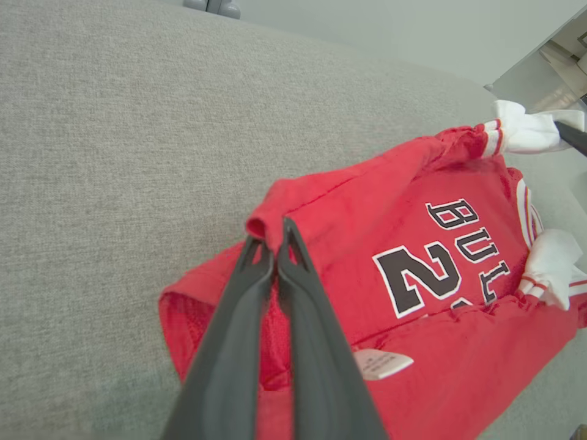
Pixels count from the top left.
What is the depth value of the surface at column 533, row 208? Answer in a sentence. The range from the camera to the surface at column 533, row 208 is 37.6 centimeters.
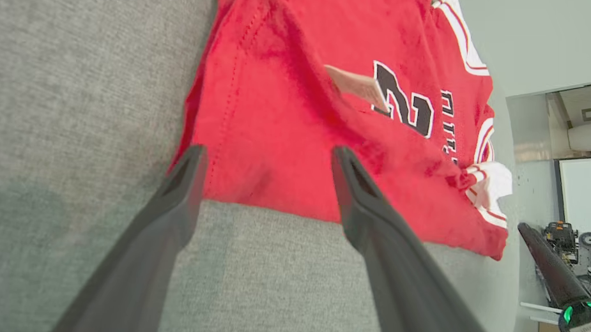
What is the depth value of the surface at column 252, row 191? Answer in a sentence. The range from the camera to the surface at column 252, row 191 is 15.1 centimeters.
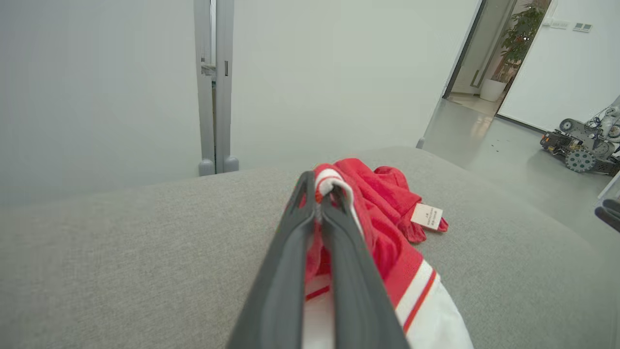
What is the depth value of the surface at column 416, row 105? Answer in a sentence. The range from the camera to the surface at column 416, row 105 is 102.8 centimeters.
